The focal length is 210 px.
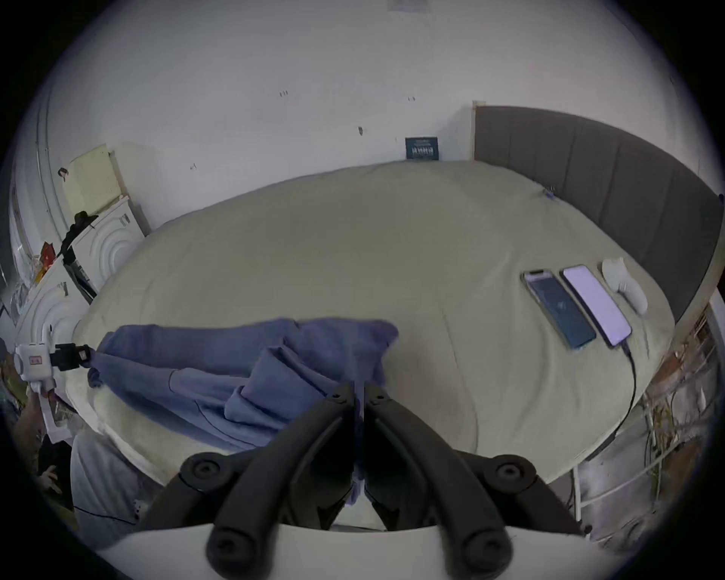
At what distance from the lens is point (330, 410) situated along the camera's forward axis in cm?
7.8

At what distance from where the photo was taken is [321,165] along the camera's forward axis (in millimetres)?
982

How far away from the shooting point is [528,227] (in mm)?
347

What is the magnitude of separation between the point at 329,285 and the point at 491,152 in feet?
3.149

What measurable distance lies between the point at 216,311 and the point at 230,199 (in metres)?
0.987

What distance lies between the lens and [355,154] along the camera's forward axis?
958 mm

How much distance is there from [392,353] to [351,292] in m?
0.105

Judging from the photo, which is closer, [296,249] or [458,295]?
[458,295]

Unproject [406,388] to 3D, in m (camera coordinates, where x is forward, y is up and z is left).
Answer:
(0.196, -0.097, -0.043)

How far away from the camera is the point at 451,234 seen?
1.198 ft

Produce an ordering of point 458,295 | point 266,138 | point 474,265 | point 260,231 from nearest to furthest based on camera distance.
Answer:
1. point 458,295
2. point 474,265
3. point 260,231
4. point 266,138

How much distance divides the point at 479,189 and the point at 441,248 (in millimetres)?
337

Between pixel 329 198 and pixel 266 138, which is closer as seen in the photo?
pixel 329 198

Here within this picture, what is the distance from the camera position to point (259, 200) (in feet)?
2.448

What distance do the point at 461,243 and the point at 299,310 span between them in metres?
0.287

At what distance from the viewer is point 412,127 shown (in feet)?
2.844

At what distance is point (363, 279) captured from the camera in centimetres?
30.9

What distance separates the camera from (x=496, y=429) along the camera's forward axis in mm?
146

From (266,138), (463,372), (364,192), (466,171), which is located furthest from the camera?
(266,138)

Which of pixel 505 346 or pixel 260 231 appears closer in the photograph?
pixel 505 346

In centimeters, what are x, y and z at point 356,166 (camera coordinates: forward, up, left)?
(96.7, 62.5, 3.1)

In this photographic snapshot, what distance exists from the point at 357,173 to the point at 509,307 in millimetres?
806

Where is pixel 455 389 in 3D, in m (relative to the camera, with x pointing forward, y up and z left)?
(0.185, -0.098, -0.091)
